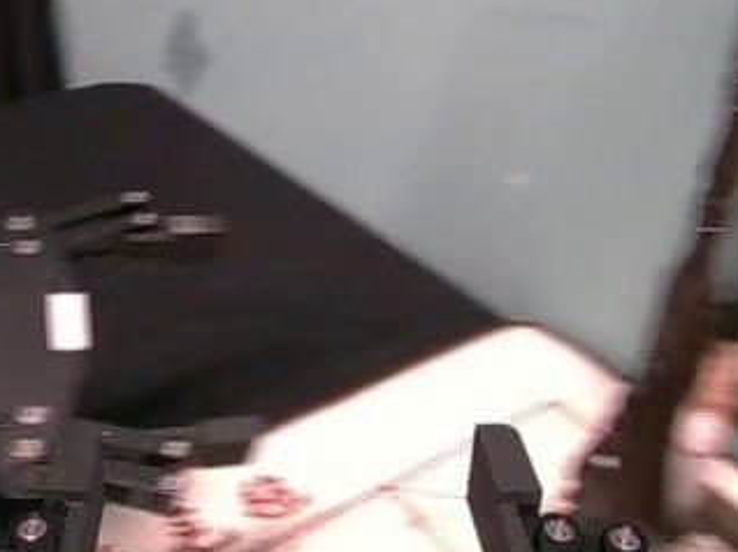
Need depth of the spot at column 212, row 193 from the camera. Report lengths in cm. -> 57.9 centimetres
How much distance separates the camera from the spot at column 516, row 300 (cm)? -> 52.0 centimetres
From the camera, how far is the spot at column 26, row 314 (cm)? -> 27.2 centimetres
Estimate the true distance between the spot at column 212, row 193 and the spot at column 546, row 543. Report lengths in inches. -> 18.2 inches
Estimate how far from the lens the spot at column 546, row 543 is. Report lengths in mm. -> 144 millimetres
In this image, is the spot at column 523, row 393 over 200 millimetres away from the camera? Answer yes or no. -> Yes
